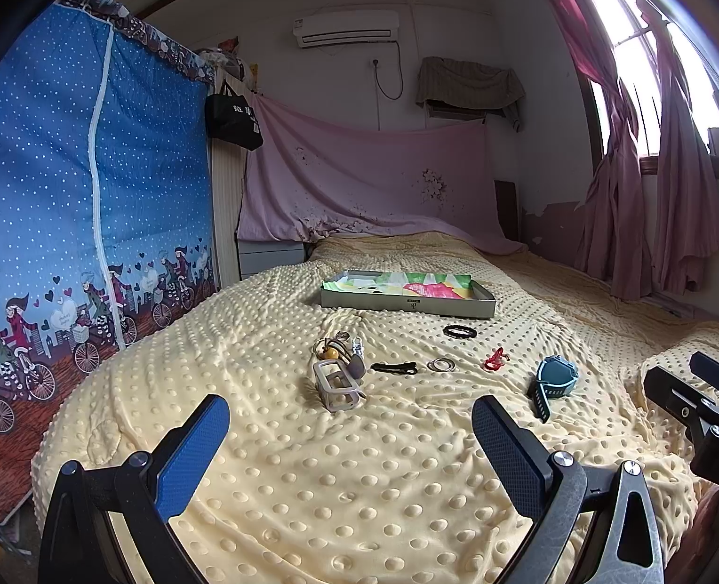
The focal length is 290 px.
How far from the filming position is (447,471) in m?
0.181

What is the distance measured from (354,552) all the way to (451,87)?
2.343m

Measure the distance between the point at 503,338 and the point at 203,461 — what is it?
0.449 metres

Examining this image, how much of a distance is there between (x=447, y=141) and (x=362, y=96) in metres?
0.711

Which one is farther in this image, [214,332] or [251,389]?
[214,332]

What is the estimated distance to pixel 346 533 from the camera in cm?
13.7

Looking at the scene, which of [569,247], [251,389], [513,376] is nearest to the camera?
[251,389]

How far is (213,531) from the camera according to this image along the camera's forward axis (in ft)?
0.399

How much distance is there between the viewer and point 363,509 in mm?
156

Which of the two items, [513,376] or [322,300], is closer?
[513,376]

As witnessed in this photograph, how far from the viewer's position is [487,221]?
73.80 inches

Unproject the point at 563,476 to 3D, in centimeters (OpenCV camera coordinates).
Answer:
(5.6, 4.8, 5.1)

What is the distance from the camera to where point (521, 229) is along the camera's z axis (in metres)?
1.910

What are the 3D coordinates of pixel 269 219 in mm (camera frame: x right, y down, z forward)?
(-533, -442, 1640)

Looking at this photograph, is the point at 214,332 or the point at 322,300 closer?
the point at 214,332

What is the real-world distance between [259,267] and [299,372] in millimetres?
1483

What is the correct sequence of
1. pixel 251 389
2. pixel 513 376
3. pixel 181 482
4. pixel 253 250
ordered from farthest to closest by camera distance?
pixel 253 250 > pixel 513 376 > pixel 251 389 > pixel 181 482

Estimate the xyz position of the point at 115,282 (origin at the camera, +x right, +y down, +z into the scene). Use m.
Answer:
(-0.760, -0.048, 0.670)

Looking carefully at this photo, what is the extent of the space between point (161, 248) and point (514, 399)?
1.150 m

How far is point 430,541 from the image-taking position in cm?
12.6

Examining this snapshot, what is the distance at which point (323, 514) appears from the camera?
153 mm

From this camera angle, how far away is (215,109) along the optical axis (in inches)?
45.17

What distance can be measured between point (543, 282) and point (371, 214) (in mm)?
1064
